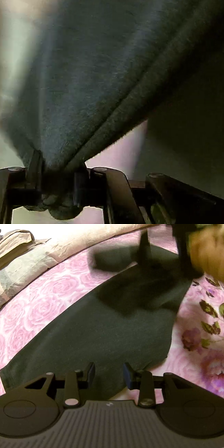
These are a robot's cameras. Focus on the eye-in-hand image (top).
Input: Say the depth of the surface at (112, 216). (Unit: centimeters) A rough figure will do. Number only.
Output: 7
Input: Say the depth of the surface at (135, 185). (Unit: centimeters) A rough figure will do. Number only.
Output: 9
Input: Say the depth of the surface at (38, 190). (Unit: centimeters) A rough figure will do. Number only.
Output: 9
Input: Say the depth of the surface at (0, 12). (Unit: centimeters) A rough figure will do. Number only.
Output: 55
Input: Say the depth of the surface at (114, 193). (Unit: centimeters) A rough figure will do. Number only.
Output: 8
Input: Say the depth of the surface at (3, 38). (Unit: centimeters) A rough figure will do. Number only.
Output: 58
